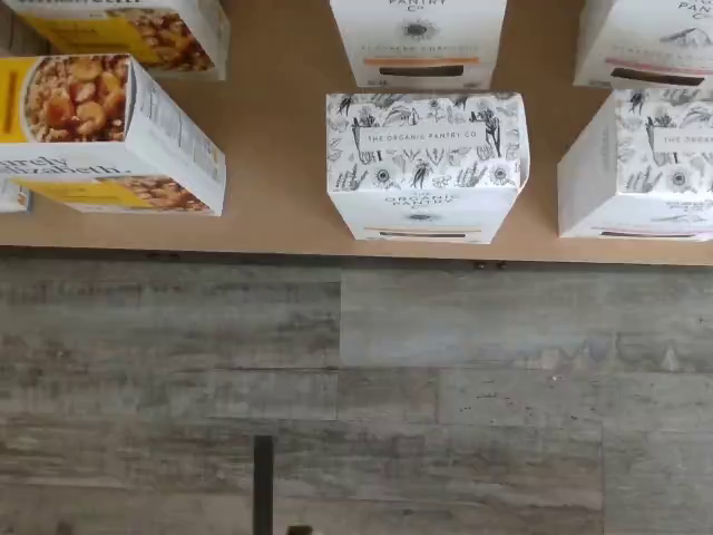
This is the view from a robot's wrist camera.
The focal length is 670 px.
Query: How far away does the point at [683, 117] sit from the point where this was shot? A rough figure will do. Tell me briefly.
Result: Somewhere near 40 centimetres.
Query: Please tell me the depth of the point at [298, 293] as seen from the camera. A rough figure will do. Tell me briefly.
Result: It's roughly 67 centimetres from the lens.
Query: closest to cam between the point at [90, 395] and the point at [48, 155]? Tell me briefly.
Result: The point at [48, 155], I think.
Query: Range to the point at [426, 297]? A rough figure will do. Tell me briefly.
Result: The depth is 66 centimetres.
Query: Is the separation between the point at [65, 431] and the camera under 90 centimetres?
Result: yes
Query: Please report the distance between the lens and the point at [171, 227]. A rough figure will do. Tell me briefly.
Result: I'd estimate 61 centimetres.
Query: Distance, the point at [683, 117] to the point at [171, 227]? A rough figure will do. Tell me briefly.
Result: 43 centimetres
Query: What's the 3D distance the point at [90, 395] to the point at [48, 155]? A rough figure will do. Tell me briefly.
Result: That's roughly 32 centimetres.
